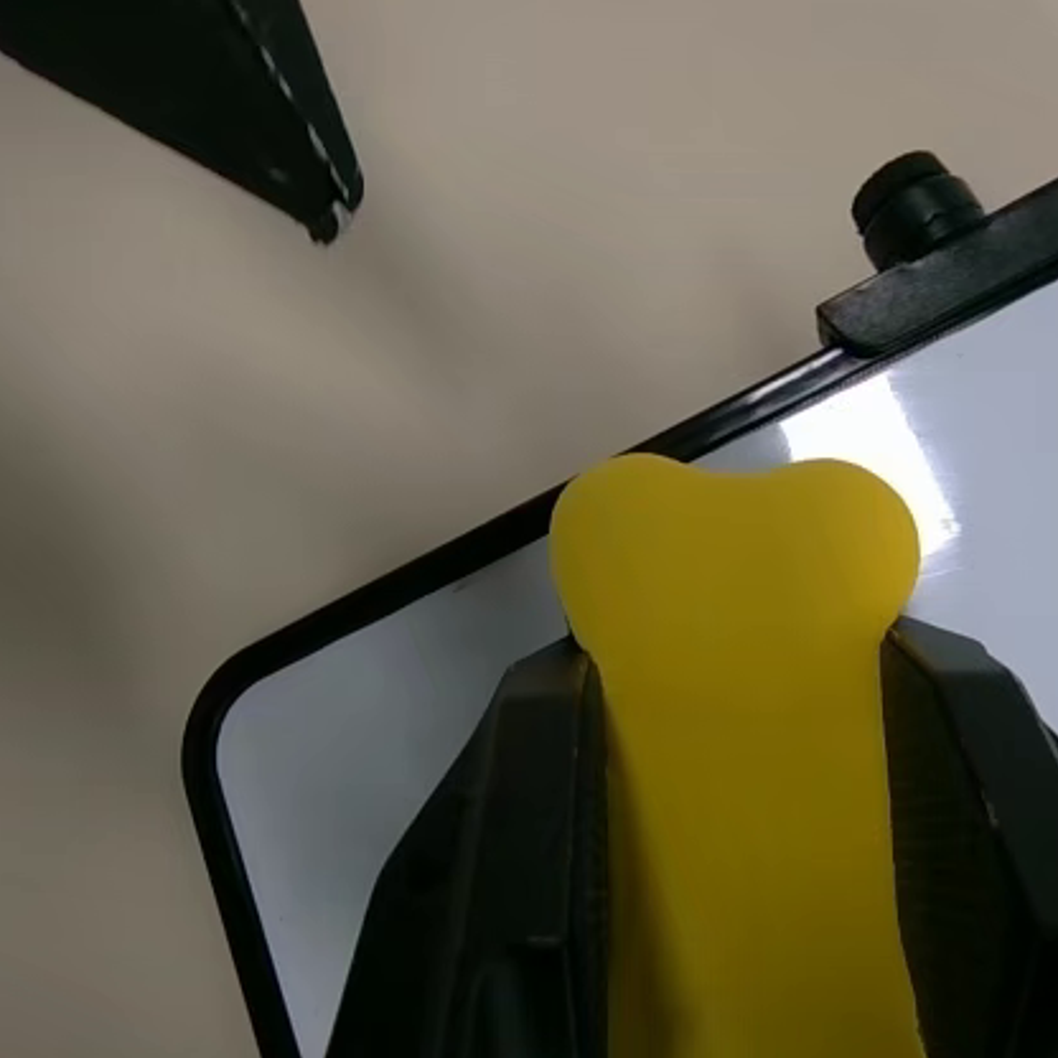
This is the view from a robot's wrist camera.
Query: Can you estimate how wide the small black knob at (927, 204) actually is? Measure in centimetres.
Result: 1.2 cm
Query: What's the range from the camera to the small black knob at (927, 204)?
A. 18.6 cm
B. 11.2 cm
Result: B. 11.2 cm
